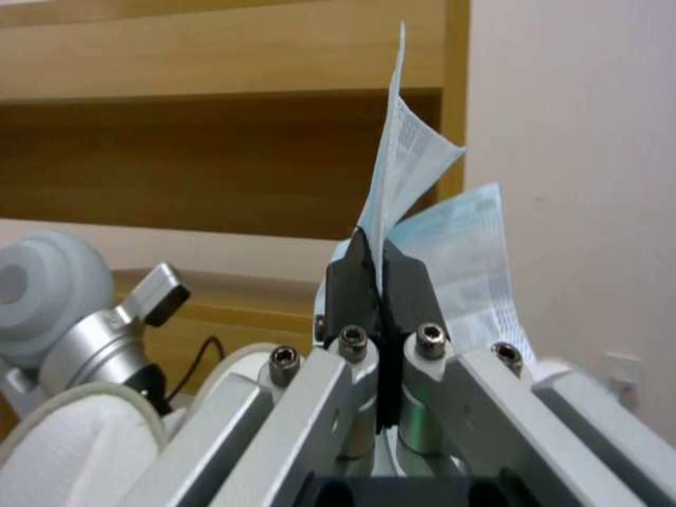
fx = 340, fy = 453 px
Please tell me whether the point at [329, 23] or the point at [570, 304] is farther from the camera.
the point at [570, 304]
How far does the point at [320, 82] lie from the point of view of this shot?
377 millimetres
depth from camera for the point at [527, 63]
909 millimetres
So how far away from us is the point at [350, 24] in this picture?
372 millimetres
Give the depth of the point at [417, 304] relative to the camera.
109 millimetres
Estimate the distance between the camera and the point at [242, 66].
394 millimetres
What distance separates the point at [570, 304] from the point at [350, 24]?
856 millimetres
